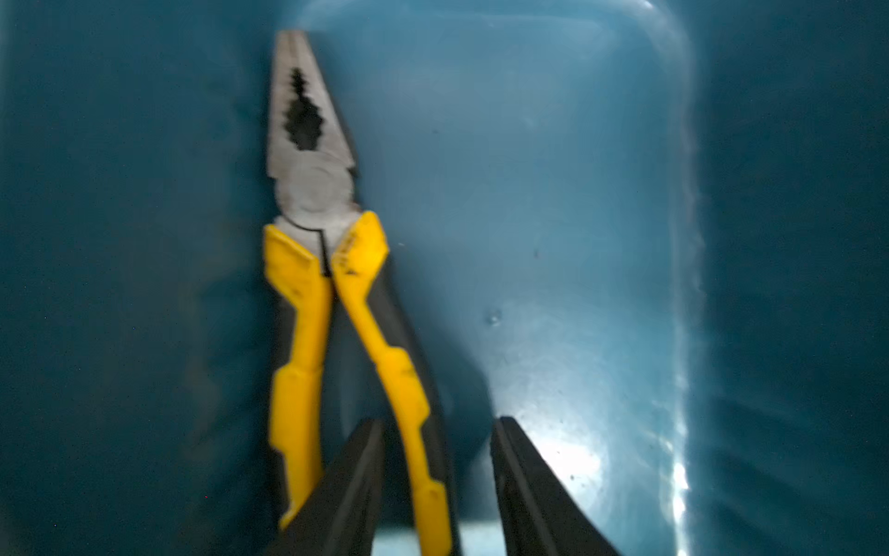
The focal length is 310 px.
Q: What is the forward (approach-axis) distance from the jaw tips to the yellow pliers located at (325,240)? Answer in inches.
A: 0.7 in.
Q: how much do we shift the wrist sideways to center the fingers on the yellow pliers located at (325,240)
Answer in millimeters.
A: Left by 31 mm.
